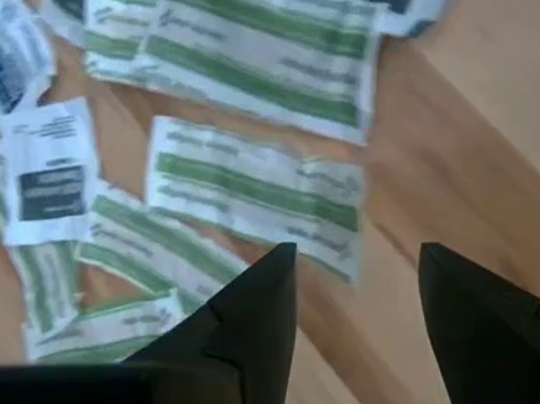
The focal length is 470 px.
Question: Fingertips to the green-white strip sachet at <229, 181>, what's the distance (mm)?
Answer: 67 millimeters

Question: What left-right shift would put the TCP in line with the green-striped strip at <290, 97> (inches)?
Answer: left 0.8 inches

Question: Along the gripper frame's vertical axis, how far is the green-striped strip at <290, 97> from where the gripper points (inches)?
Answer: up 1.1 inches

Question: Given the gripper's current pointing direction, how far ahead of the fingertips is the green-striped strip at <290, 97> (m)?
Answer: 0.049 meters

